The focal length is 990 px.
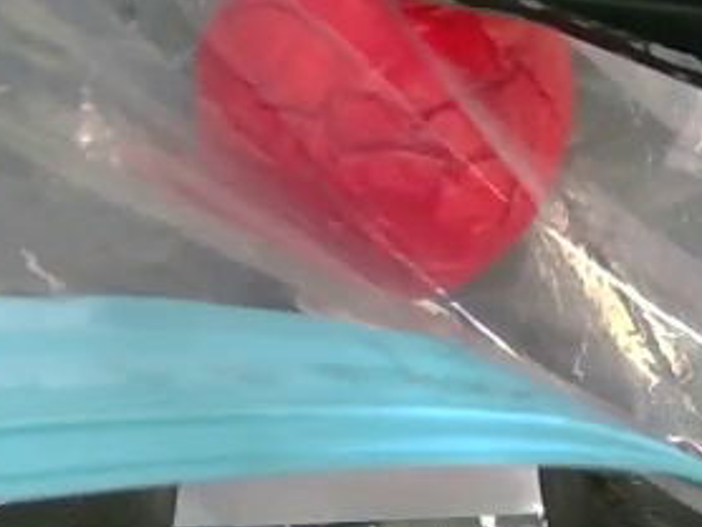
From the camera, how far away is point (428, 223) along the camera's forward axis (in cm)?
15.5

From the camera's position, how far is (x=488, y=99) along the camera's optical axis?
0.497 feet

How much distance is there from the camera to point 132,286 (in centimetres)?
19.4

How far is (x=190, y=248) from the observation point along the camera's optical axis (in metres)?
0.20

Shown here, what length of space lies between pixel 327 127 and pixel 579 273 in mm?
86

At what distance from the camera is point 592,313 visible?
215 mm

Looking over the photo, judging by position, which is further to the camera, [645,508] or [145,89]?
[145,89]

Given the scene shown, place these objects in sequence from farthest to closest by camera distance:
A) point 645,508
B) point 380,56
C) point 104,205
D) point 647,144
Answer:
point 647,144 > point 104,205 > point 380,56 > point 645,508

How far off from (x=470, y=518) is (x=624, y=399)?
43mm

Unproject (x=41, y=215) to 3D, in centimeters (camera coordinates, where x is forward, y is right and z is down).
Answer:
(19.3, -6.0, -0.9)

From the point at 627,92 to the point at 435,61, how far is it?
95 millimetres

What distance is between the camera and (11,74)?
196 millimetres

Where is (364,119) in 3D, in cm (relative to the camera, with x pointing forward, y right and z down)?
(15.2, 0.2, -2.2)

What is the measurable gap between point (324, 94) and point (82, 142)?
0.07 metres

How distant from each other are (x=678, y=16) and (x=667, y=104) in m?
0.12

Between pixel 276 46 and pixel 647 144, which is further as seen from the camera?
pixel 647 144

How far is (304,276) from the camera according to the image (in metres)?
0.20

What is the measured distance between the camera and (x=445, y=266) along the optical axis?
161 millimetres

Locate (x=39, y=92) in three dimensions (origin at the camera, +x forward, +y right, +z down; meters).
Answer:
(0.197, -0.061, -0.033)

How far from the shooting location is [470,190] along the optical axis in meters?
0.15

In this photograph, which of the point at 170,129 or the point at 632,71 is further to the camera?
the point at 632,71

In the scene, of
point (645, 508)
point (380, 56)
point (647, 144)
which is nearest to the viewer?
point (645, 508)
